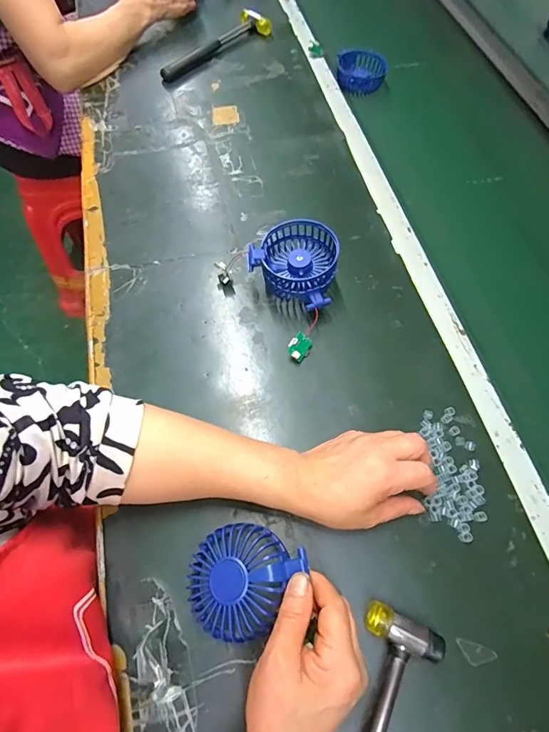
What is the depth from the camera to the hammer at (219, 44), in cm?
72.1
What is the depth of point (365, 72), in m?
0.71
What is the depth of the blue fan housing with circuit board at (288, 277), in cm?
48.2
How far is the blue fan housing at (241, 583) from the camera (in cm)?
32.9
